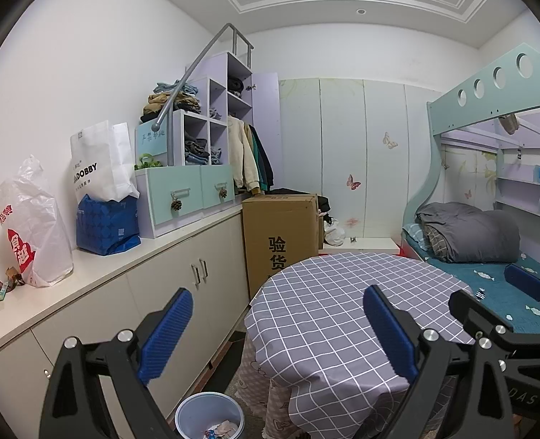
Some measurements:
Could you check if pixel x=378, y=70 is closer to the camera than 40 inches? Nope.
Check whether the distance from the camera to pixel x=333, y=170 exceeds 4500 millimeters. Nope.
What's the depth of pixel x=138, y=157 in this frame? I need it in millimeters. 1082 millimeters or so.
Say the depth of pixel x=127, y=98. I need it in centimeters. Roughly 91.8 centimeters.
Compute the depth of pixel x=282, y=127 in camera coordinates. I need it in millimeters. Maybe 1895 millimeters.
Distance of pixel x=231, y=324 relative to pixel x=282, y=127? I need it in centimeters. 166.8 centimeters or so.
